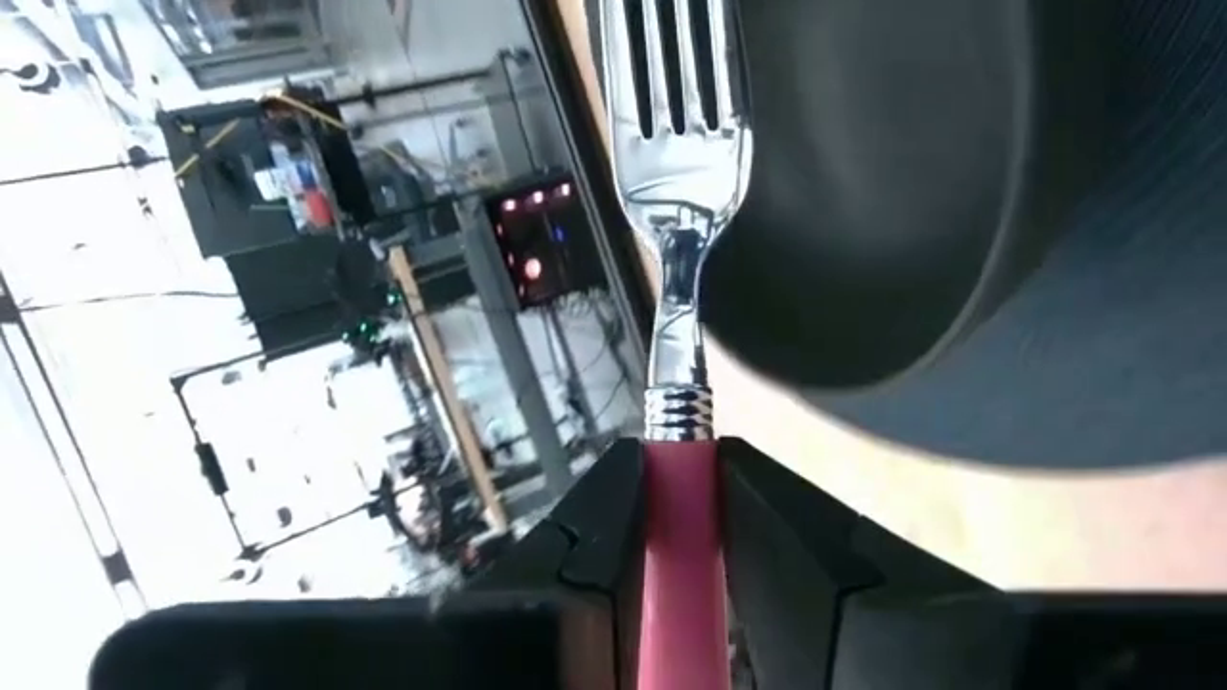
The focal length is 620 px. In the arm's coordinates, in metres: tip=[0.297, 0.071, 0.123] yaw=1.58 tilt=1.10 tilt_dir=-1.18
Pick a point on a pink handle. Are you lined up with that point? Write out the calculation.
Pink handle: at (683, 629)
Going straight down, the gripper lands at: (1121, 261)
Offset right in the image ≈ 0.024 m (measured parallel to the ground, though from here the point appears left of the landing spot)
Offset up in the image ≈ -0.006 m
Image right, in the arm's axes = (cos(yaw), sin(yaw)) = (cos(1.58), sin(1.58)) = (-0.009, 1.000)
Image up, in the arm's axes = (-sin(yaw), cos(yaw)) = (-1.000, -0.009)
Move = offset right · image right + offset up · image up = 0.024 · (-0.009, 1.000) + (-0.006) · (-1.000, -0.009) = (0.006, 0.024) m
New position = tip + move = (0.297, 0.071) + (0.006, 0.024) = (0.303, 0.095) m
Length of the move = √(0.006² + 0.024²) = 0.025 m
Lined up (within 0.02 m)? 0.025 ≥ 0.02, so no
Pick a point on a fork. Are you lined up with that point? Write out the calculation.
Fork: at (671, 39)
Going straight down, the gripper lands at: (1121, 261)
Offset right in the image ≈ -0.039 m
Offset up in the image ≈ 0.057 m
Image right, in the arm's axes = (cos(yaw), sin(yaw)) = (cos(1.58), sin(1.58)) = (-0.009, 1.000)
Image up, in the arm's axes = (-sin(yaw), cos(yaw)) = (-1.000, -0.009)
Move = offset right · image right + offset up · image up = -0.039 · (-0.009, 1.000) + 0.057 · (-1.000, -0.009) = (-0.057, -0.040) m
New position = tip + move = (0.297, 0.071) + (-0.057, -0.040) = (0.240, 0.031) m
Length of the move = √((-0.057)² + (-0.040)²) = 0.070 m
Lined up (within 0.02 m)? 0.070 ≥ 0.02, so no
